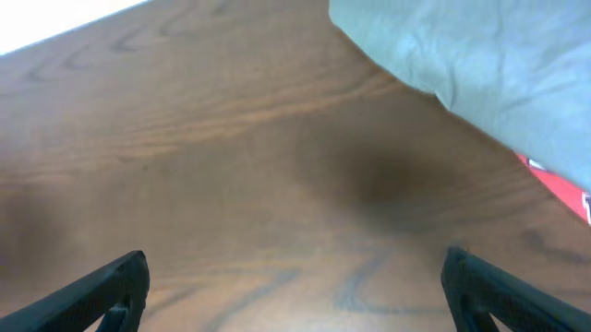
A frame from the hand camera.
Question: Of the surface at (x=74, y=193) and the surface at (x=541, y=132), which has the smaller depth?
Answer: the surface at (x=541, y=132)

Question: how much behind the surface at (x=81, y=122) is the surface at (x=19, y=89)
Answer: about 8 cm

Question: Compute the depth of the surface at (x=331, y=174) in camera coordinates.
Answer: about 33 cm

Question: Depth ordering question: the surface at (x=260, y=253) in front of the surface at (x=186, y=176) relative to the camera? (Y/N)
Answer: Y

